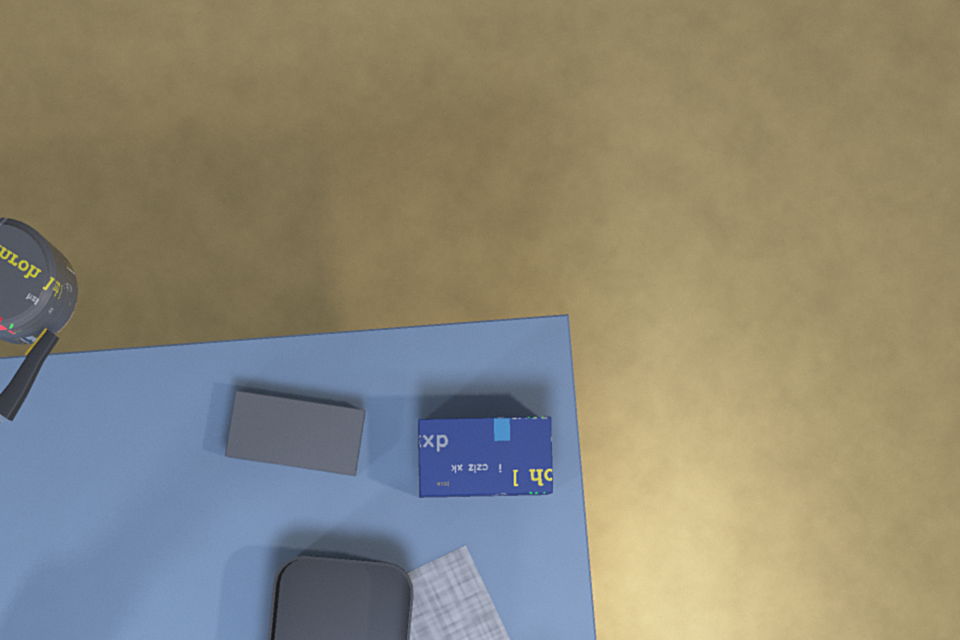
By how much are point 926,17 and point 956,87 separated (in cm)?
10.2

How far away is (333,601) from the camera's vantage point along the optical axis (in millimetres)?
1768

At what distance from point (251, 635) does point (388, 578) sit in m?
0.131

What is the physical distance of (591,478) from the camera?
2578 mm

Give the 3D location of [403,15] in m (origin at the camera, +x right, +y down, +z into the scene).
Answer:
(-0.101, -0.403, 2.637)

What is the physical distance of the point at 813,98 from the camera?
2.646m

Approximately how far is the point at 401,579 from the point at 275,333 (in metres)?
0.862

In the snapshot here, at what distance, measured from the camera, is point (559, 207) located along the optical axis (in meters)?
2.617

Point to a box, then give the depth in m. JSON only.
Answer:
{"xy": [295, 433], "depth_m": 1.758}

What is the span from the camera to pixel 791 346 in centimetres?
260.8

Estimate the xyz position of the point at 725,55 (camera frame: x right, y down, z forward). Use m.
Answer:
(0.327, -0.352, 2.648)

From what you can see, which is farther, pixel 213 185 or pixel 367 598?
pixel 213 185

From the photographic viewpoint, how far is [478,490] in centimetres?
171.1

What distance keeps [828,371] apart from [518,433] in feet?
3.229

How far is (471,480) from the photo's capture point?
5.617 feet

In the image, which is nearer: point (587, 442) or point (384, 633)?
point (384, 633)

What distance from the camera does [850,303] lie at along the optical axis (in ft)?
8.587
